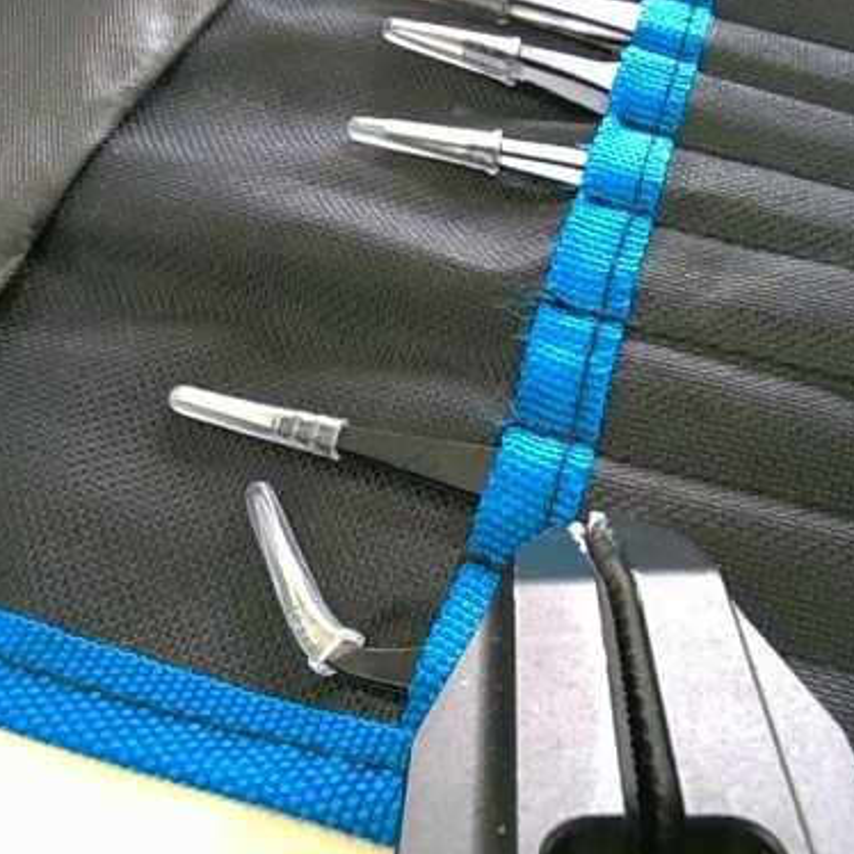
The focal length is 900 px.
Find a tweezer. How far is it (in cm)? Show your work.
Position in the image: (576, 78)
Opposite edges: (385, 32), (610, 88)
Span in pixels = sqrt((610 - 385)^2 + (88 - 32)^2) = 232 px
Actual span ≈ 4.0 cm
Distance = focal length * actual span / span in pixels = 900 * 4.0 / 232 = 15.5 cm
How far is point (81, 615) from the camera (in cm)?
11.0
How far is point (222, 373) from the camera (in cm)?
12.7
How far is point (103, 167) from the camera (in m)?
0.141
